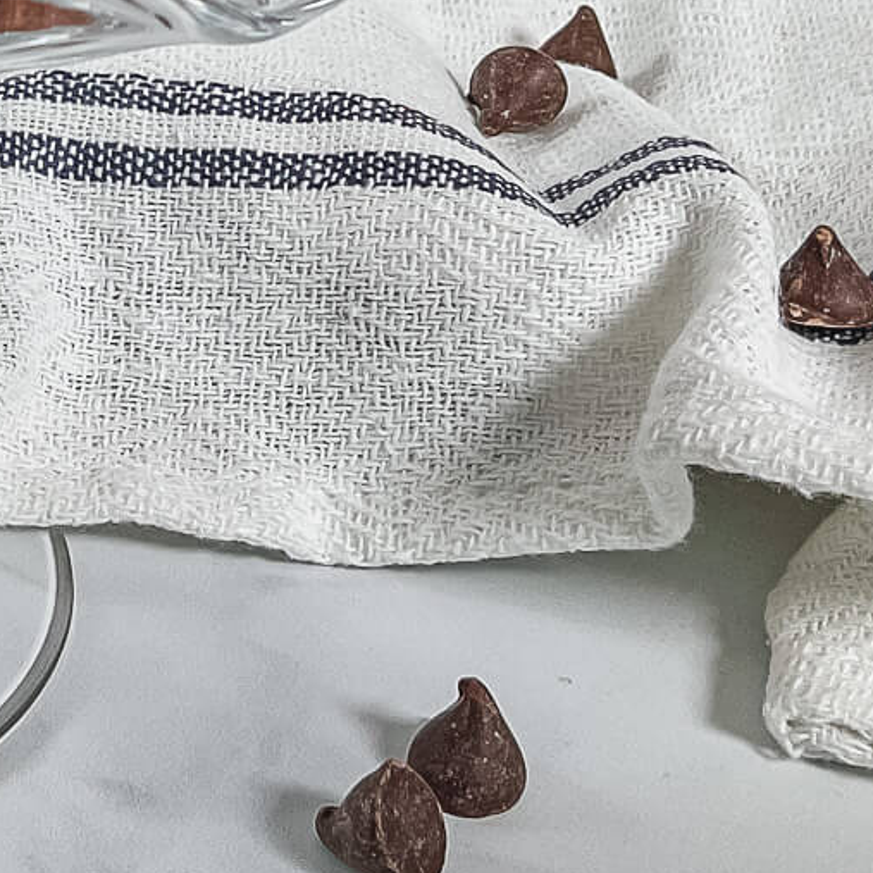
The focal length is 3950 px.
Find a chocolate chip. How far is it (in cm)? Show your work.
Position in the image: (469, 755)
Opposite edges: (462, 682), (482, 815)
Size in the image = √((482 − 462)² + (815 − 682)²) = 134 px
True size ≈ 1.3 cm
Distance = focal length × true size / size in the image = 3950 × 1.3 / 134 = 38.3 cm
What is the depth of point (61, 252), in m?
0.442
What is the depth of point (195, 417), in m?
0.433
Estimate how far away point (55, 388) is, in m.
0.436
